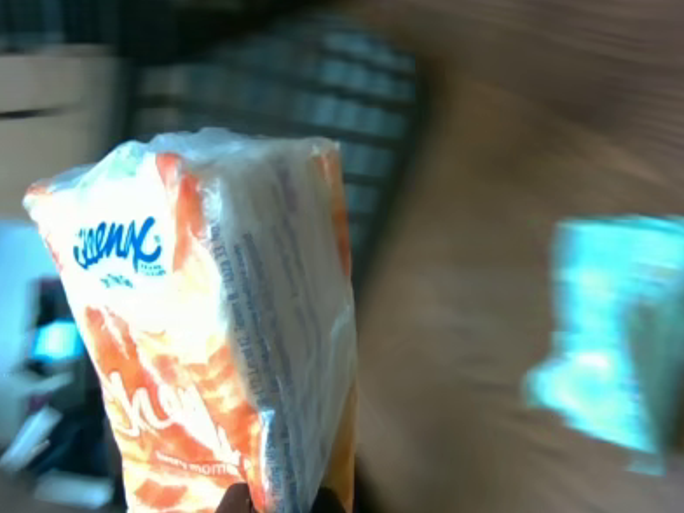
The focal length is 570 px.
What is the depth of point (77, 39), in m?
0.21
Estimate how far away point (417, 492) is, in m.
0.45
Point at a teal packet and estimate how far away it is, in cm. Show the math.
Position in the image: (636, 264)
Opposite edges: (585, 431), (651, 219)
Size in pixels = √((651 - 585)² + (431 - 219)²) = 222 px
Physical size ≈ 10.6 cm
Depth = focal length · physical size / size in pixels = 570 · 10.6 / 222 = 27.2 cm
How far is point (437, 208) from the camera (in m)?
0.46
